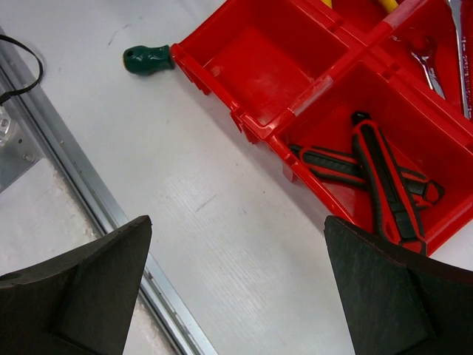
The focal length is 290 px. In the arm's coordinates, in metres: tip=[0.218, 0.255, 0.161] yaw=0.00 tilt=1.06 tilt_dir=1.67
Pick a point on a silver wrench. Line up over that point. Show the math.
Silver wrench: at (462, 42)
Going straight down, the gripper lands at: (266, 233)
Error right in the picture ≈ 0.189 m
Error up in the picture ≈ 0.168 m
Picture right, in the arm's axes = (cos(yaw), sin(yaw)) = (cos(0.00), sin(0.00)) = (1.000, 0.000)
Picture up, in the arm's axes = (-sin(yaw), cos(yaw)) = (0.000, 1.000)
Move = error right × picture right + error up × picture up = 0.189 × (1.000, 0.000) + 0.168 × (0.000, 1.000) = (0.189, 0.168) m
Goal = tip + move = (0.218, 0.255) + (0.189, 0.168) = (0.407, 0.423) m
Distance to move = √(0.189² + 0.168²) = 0.253 m
Lined up to begin with (within 0.02 m)? 0.253 ≥ 0.02, so no
